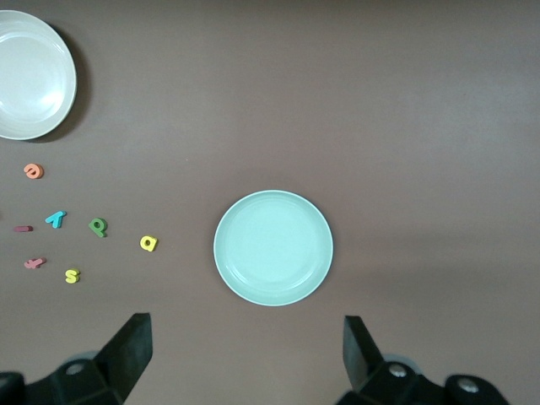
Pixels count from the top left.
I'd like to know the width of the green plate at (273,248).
~0.200 m
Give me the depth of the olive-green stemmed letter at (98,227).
~0.573 m
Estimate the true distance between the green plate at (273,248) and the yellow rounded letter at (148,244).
~0.220 m
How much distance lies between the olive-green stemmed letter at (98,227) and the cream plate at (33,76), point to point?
~0.271 m
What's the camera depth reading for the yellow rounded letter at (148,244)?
~0.573 m
